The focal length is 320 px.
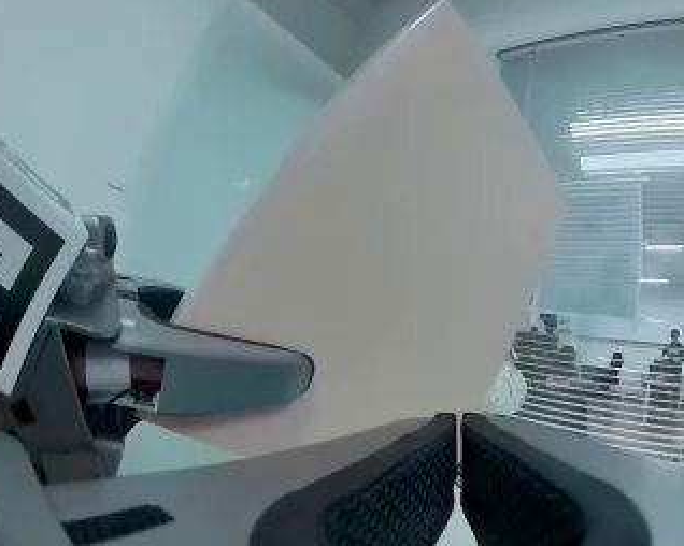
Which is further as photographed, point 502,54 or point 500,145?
point 502,54

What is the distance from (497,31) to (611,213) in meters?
1.012

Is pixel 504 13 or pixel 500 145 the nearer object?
pixel 500 145

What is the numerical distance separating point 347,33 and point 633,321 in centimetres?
230.5

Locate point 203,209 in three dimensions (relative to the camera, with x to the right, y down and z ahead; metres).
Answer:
(-0.598, -0.259, 1.413)

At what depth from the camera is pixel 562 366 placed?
72.5cm

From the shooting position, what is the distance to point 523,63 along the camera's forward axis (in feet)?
3.209

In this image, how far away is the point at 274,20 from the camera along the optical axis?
1463 mm

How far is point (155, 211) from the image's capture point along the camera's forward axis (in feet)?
4.276

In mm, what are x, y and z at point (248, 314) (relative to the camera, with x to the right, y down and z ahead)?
(-47, 21, 170)

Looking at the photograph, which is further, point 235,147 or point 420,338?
point 235,147

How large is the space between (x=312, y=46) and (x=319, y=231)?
2.060 meters

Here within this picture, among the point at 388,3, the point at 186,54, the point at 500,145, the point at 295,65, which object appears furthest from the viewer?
the point at 388,3

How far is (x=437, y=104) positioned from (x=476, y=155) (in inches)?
1.91

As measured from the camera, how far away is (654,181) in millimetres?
584

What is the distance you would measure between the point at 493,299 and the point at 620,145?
903mm

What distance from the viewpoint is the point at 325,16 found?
180.2 cm

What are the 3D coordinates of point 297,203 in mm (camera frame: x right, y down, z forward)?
(-24, -36, 174)

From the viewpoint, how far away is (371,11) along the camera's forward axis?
1.993 metres

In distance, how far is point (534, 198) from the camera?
9.54 inches

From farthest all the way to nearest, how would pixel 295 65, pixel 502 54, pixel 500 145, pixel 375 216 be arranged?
pixel 295 65, pixel 502 54, pixel 500 145, pixel 375 216

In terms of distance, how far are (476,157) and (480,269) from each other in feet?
0.279

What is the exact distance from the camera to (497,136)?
219 mm
